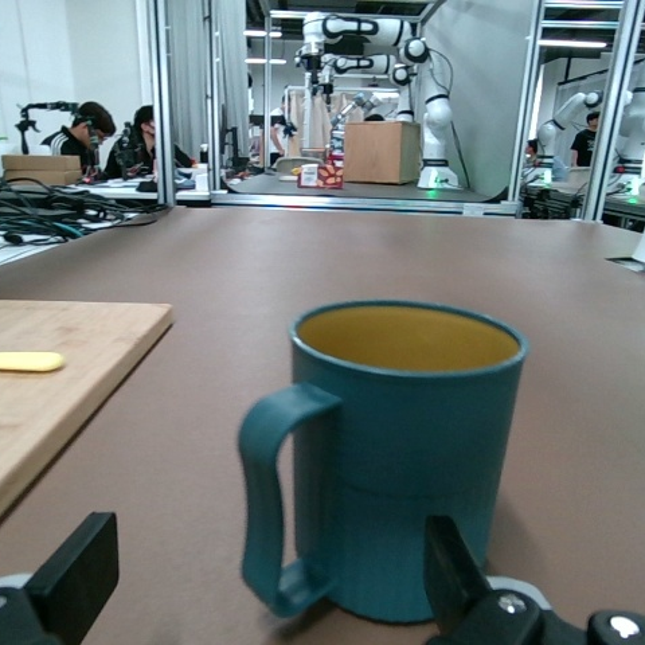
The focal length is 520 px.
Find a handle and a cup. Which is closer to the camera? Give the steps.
Handle: pixel (23, 362), depth ≈ 33.3 cm
Cup: pixel (397, 409), depth ≈ 14.5 cm
Comparison: 14.5 < 33.3
Closer to the camera: cup
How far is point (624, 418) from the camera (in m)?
0.327
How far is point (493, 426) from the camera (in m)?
0.157
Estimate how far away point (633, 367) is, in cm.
41.0
